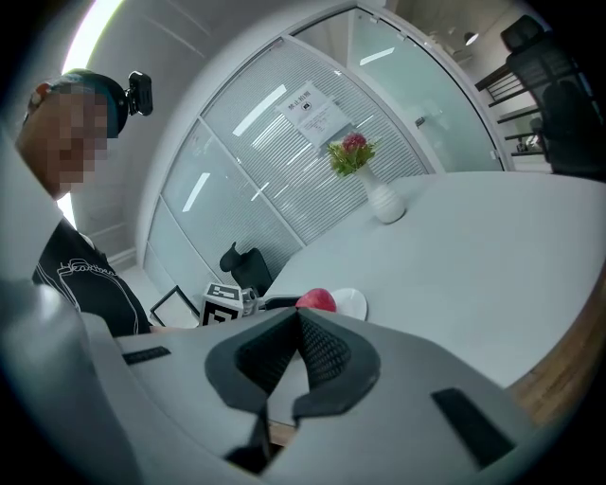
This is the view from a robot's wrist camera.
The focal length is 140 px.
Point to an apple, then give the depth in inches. x=317, y=300, 9.0 inches
